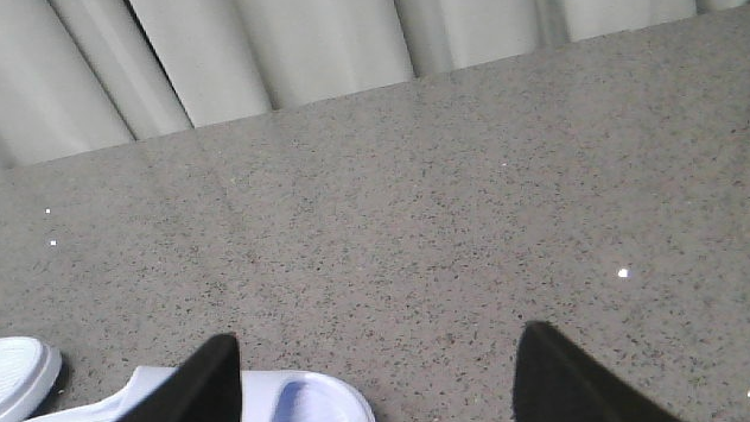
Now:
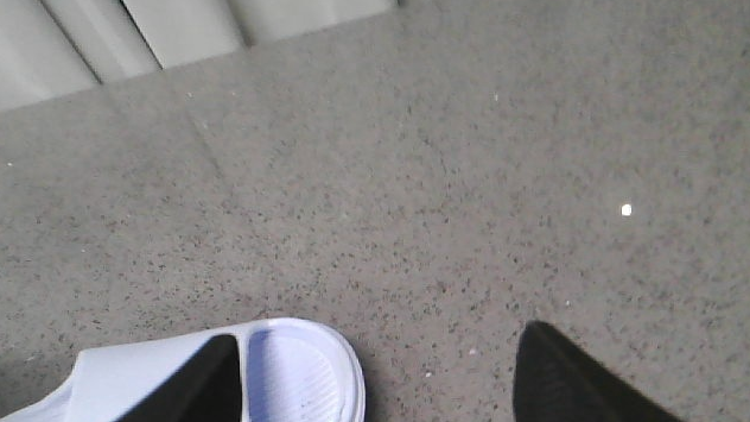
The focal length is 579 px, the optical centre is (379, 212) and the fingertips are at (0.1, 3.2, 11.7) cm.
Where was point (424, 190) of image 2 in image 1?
[436, 248]
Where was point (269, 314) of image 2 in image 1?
[288, 359]
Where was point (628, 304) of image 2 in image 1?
[622, 361]
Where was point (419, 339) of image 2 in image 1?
[428, 386]
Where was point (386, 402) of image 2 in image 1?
out of view
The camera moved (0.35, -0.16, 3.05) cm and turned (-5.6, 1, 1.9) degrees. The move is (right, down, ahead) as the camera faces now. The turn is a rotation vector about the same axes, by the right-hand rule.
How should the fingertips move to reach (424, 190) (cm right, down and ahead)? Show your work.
Same point in image 1: (436, 248)
Lens distortion: small
Corrected for the turn = (436, 248) rotated by (5.6, -1, -1.9) degrees = (426, 190)
Shift in x = 426 - 424 = 2 px, too small to triangulate
Depth by eye ~ 37.8 cm
Right of the camera = (x - centre x) * depth / focal length = (424 - 379) * 37.8 / 579 = 2.9 cm
Down from the camera = (y - centre y) * depth / focal length = (190 - 212) * 37.8 / 579 = -1.4 cm
Offset = (right, down, depth) - fingertips = (2.9, -1.4, 37.8) - (0.1, 3.2, 11.7) = (2.8, -4.6, 26.1) cm
If I closed now, would that point be between the fingertips? no
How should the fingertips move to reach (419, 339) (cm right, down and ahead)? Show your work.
Same point in image 1: (428, 386)
Lens distortion: small
Corrected for the turn = (428, 386) rotated by (5.6, -1, -1.9) degrees = (421, 324)
Shift in y = 324 - 339 = -15 px
Pixels from centre = 324 - 212 = 112 px
Depth = (focal length * move down - pixels from centre * move ahead) / shift = (579 * (-0.16) - 112 * 3.05) / (-15) = (-92.64 - 341.6) / (-15) = -434.24 / (-15) = 28.9 cm
Right of the camera = (x - centre x) * depth / focal length = (419 - 379) * 28.9 / 579 = 2.0 cm
Down from the camera = (y - centre y) * depth / focal length = (339 - 212) * 28.9 / 579 = 6.3 cm
Offset = (right, down, depth) - fingertips = (2.0, 6.3, 28.9) - (0.1, 3.2, 11.7) = (1.9, 3.1, 17.2) cm
If I closed now, would that point be between the fingertips? no
